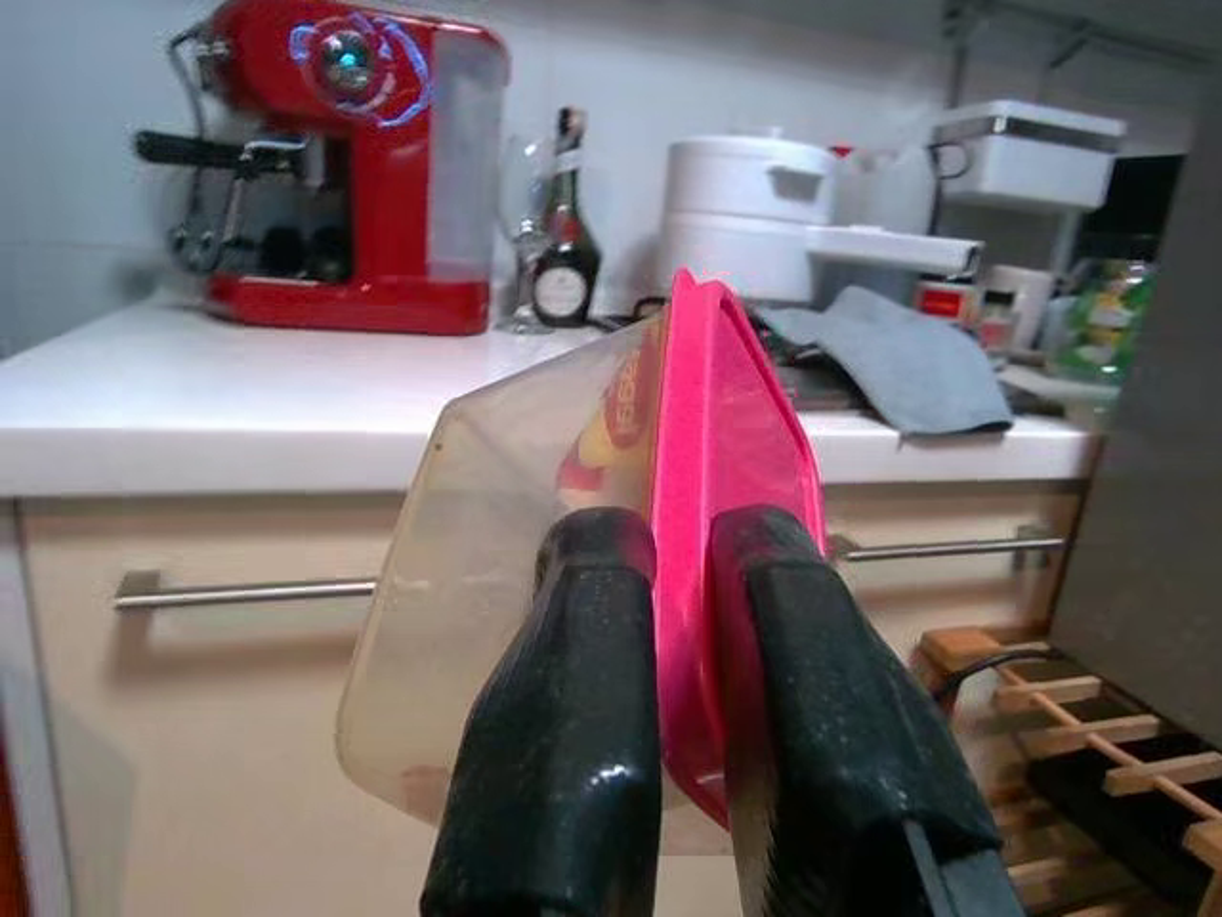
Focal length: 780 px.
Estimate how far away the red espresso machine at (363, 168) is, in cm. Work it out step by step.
Actual size ≈ 31.0 cm
Edges: (137, 149), (495, 179)
Size in the image = √((495 − 137)² + (179 − 149)²) = 359 px
Distance from the camera = focal length × actual size ÷ size in the image = 780 × 31.0 ÷ 359 = 67.4 cm
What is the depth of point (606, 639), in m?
0.069
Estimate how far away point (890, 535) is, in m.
0.563
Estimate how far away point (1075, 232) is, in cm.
103.2
